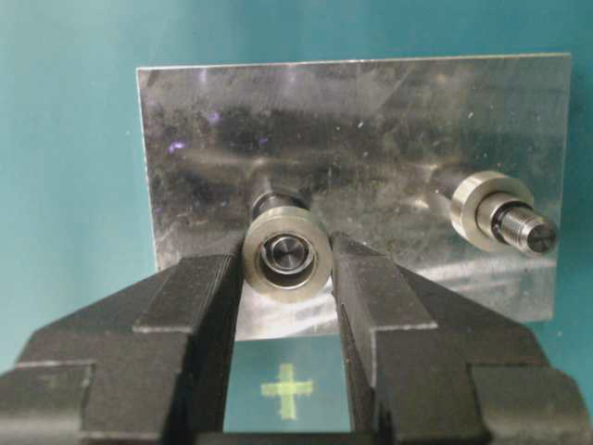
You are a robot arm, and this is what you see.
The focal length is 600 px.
| depth of the steel plate at column 372, row 130 | 20.9 centimetres |
| measured distance the washer at column 265, row 274 to the point at column 169, row 113 | 7.9 centimetres |
| which nearer the point at column 165, row 85 vs the shaft at column 289, row 249 | the shaft at column 289, row 249 |
| range the steel plate at column 372, row 130 to the shaft at column 289, row 249 | 7.2 centimetres |
| proximity winner the washer at column 265, row 274 vs the point at column 505, row 238 | the washer at column 265, row 274 |
| the point at column 169, row 113 depth estimate | 20.1 centimetres |
| the point at column 282, row 42 z-depth | 22.0 centimetres |
| camera-to-point at column 74, row 367 distance | 8.0 centimetres |
